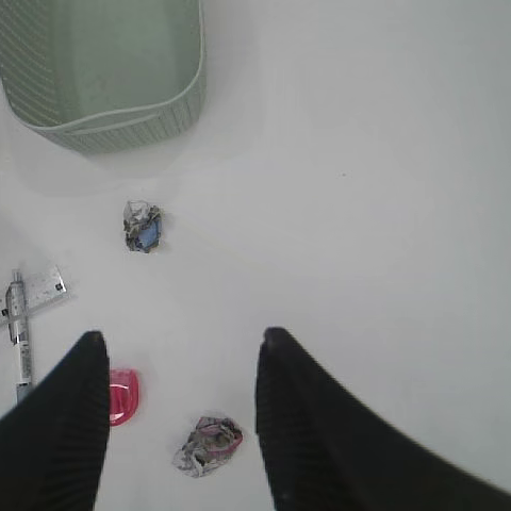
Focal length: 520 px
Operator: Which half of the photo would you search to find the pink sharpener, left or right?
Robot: Left.
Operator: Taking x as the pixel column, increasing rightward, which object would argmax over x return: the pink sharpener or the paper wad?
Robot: The paper wad.
